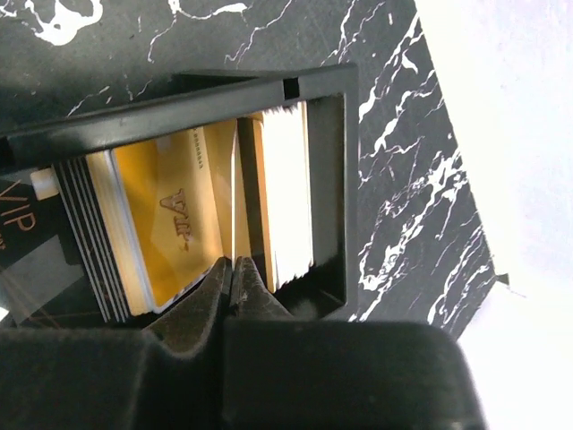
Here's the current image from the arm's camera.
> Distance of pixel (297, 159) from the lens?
Depth: 17.0 centimeters.
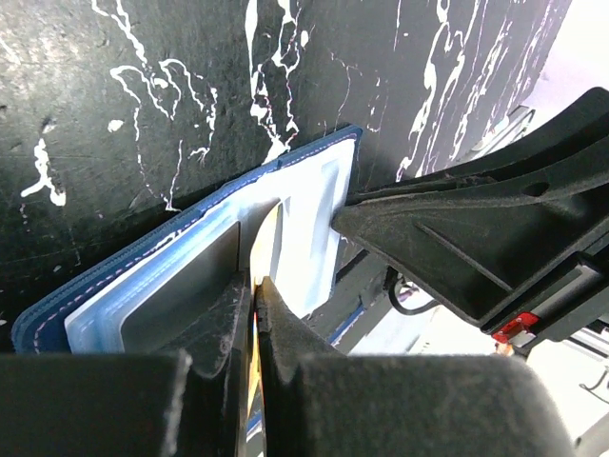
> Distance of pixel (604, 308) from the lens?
Depth: 17.1 centimeters.
